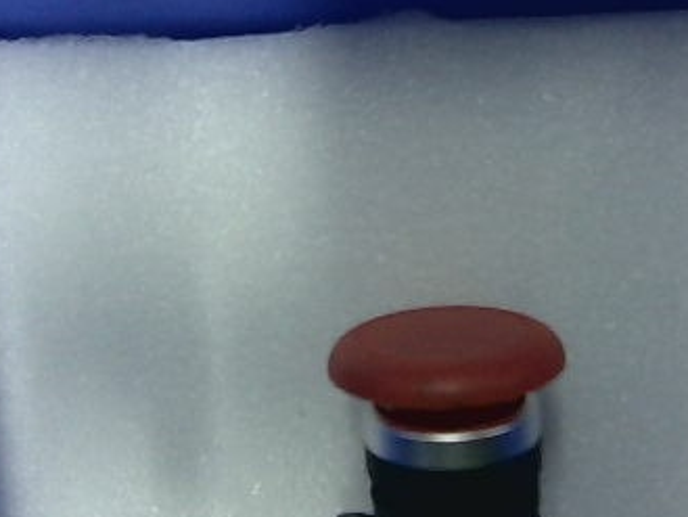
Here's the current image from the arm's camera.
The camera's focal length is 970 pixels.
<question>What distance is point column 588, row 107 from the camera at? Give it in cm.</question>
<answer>17.2</answer>
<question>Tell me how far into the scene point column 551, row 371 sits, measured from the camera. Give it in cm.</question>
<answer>15.0</answer>
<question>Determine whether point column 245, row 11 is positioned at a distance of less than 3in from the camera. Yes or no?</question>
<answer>No.</answer>
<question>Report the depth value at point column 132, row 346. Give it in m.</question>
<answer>0.179</answer>
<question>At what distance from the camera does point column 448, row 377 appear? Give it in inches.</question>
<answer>5.7</answer>
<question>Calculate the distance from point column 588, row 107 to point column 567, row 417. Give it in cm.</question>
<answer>5.7</answer>
